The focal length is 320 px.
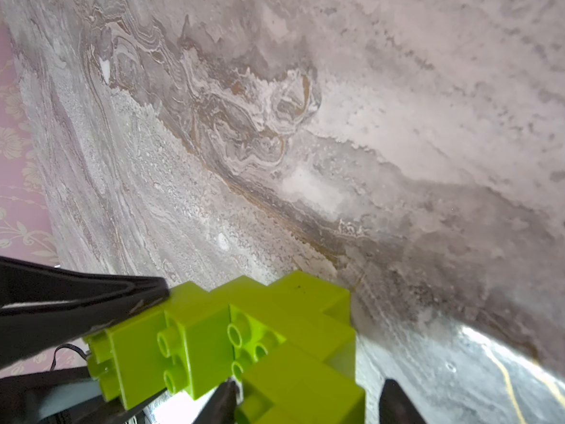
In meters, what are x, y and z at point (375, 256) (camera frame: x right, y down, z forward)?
(0.036, 0.016, 0.122)

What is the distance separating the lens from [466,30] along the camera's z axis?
0.085 m

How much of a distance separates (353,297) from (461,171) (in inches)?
2.57

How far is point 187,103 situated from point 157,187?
8.0 centimetres

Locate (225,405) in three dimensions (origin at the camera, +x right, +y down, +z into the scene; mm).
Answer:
(-15, 48, 87)

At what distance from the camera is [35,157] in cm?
57.7

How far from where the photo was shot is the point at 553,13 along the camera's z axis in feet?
0.234

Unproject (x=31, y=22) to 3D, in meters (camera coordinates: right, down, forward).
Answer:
(-0.293, -0.208, 0.402)

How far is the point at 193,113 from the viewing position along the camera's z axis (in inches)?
7.57

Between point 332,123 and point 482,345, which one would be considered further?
point 332,123

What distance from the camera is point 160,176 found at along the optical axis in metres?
0.243

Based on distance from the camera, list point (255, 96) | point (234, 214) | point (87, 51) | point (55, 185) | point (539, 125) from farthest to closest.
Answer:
point (55, 185), point (87, 51), point (234, 214), point (255, 96), point (539, 125)

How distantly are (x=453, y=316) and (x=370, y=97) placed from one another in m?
0.075

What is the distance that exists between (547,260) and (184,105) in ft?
0.615

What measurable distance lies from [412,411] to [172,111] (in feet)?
0.645

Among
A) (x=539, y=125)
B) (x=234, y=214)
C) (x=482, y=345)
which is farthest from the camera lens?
(x=234, y=214)

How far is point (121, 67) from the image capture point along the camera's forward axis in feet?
0.819

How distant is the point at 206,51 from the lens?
0.170 m

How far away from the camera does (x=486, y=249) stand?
9.3cm

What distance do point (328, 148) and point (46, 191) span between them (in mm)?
620

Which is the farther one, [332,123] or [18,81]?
[18,81]

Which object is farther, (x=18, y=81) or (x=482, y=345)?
(x=18, y=81)

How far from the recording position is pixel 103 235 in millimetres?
389
